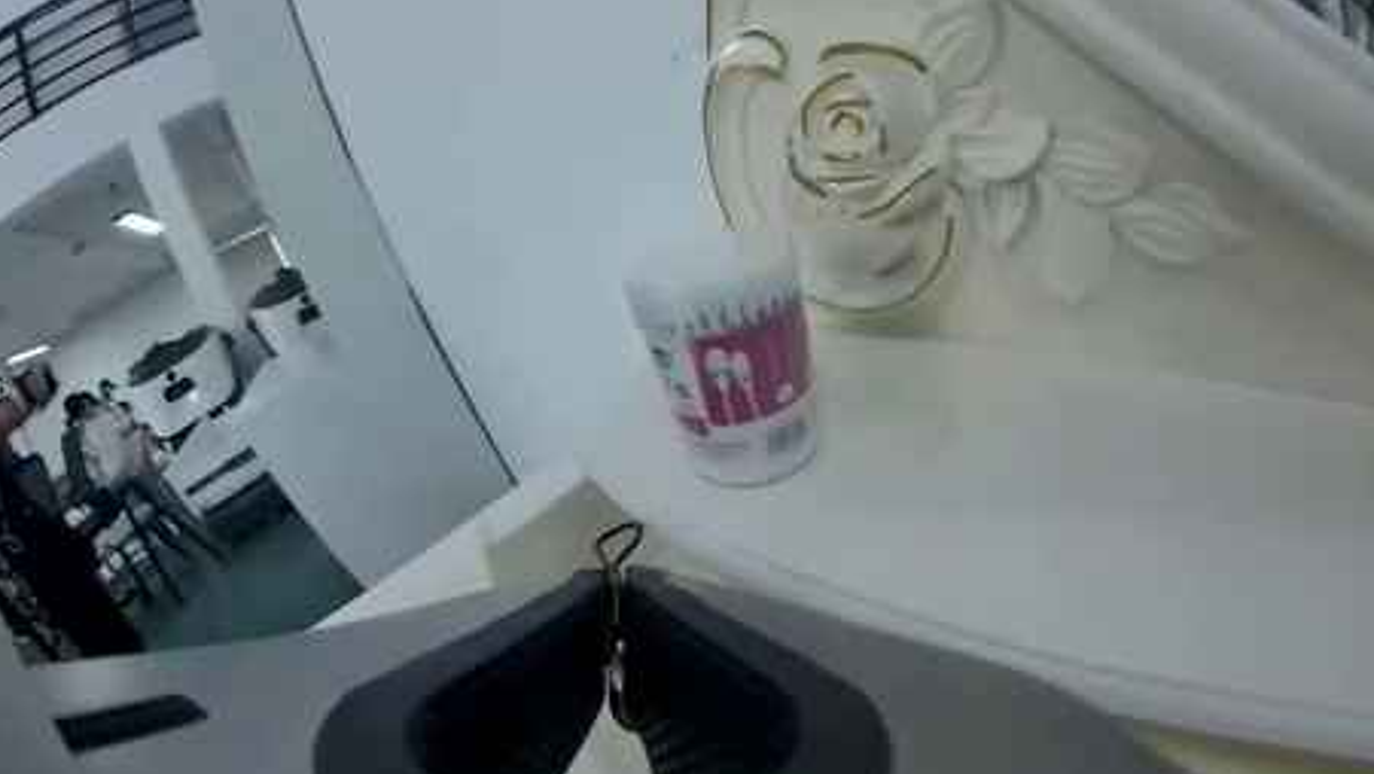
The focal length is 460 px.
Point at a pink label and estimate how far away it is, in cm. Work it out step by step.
Pixel: (754, 370)
Edge pixels: (699, 390), (808, 349)
Span in pixels = √((808 - 699)² + (390 - 349)²) = 116 px
Real span ≈ 3.7 cm
Distance = focal length · real span / span in pixels = 460 · 3.7 / 116 = 14.7 cm
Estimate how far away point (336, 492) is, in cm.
117.9
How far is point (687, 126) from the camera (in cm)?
27.5
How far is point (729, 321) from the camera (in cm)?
12.8
